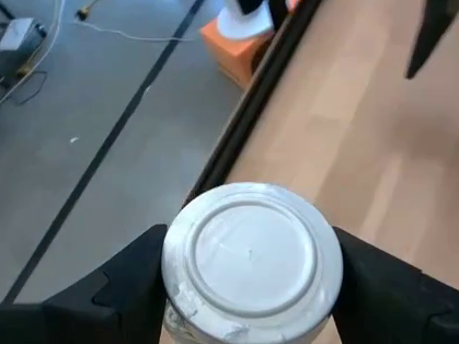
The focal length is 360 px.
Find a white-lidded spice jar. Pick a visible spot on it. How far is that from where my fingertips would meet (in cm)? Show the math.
Where the fingertips would meet: at (235, 243), depth ≈ 11.0 cm
White-lidded spice jar: at (252, 267), depth ≈ 8.6 cm
Forward = object depth − fingertip depth = 8.6 − 11.0 = -2.4 cm
Right of the fingertips ≈ 0.2 cm
Down from the fingertips ≈ 0.2 cm
Distance = √(forward² + right² + down²) = √((-2.4)² + 0.2² + 0.2²) = 2.4 cm
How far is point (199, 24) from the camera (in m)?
2.057
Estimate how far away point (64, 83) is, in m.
2.384
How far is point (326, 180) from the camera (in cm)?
34.0
